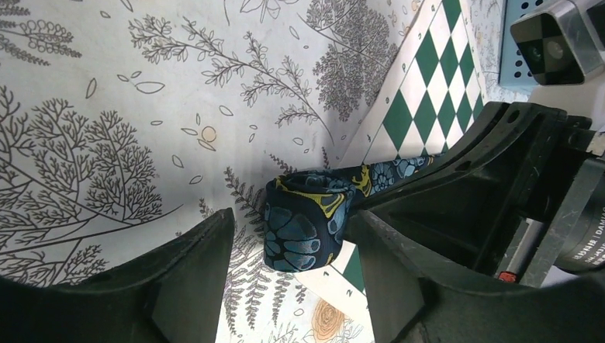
- distance camera to the tight upright roll seen at (305, 223): 15.2cm
- Euclidean distance pixel (293, 216) to the tight upright roll seen at (305, 223): 0.7cm
- depth difference (pixel (420, 36) farther than pixel (293, 216)): 13.5cm
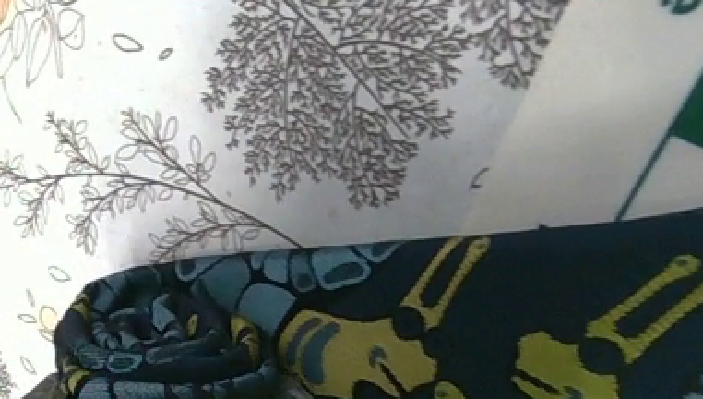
- distance camera to pixel (364, 289): 13.9cm
- Euclidean distance pixel (430, 374) to pixel (388, 320): 1.1cm
- depth difference (pixel (205, 278) farther than pixel (388, 320)): 2.1cm
